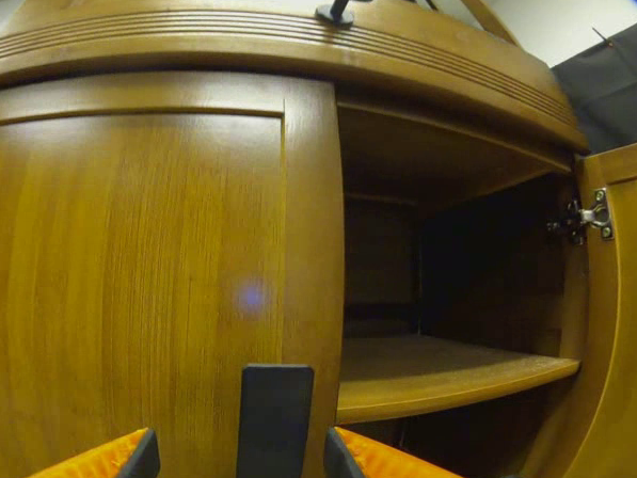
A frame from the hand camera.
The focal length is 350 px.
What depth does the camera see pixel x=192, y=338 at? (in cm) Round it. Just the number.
15
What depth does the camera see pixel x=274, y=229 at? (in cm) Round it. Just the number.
17
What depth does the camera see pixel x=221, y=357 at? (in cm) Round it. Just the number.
15
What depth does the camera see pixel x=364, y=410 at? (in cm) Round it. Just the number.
18
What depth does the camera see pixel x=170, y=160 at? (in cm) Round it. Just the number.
16
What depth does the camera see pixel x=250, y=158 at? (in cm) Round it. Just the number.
17
